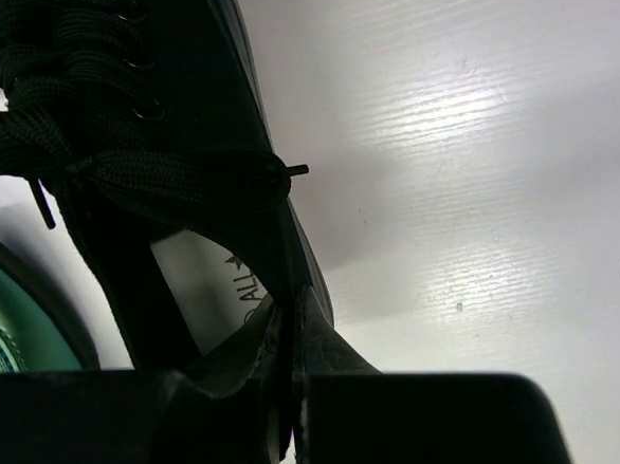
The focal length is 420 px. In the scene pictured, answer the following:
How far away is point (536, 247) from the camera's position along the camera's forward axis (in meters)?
0.236

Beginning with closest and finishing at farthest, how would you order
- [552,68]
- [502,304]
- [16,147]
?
[16,147]
[552,68]
[502,304]

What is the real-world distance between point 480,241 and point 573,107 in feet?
0.279

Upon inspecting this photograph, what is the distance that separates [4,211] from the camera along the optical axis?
281 millimetres

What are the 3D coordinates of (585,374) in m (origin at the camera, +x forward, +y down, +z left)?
(0.243, 0.084, -0.162)

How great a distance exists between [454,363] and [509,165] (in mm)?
121

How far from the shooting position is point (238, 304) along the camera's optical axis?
0.520 feet

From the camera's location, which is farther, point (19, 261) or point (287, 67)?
point (19, 261)

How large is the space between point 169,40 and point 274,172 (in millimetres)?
77

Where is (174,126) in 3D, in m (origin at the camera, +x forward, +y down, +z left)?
(0.162, -0.041, 0.053)

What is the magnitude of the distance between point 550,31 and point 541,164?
0.068m

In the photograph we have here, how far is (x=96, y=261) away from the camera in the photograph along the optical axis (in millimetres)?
138

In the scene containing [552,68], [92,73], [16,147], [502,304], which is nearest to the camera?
[16,147]

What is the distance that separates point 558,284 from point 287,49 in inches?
8.05

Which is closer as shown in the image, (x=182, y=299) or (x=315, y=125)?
(x=182, y=299)

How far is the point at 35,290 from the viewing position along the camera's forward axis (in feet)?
0.862

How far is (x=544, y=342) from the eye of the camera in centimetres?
24.3

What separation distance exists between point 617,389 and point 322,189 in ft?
0.686

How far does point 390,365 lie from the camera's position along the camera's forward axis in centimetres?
25.9

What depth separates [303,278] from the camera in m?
0.145

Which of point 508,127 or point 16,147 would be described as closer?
point 16,147

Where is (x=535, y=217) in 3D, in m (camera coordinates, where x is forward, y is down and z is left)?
(0.233, -0.008, -0.126)

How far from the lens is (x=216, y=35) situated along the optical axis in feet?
0.560
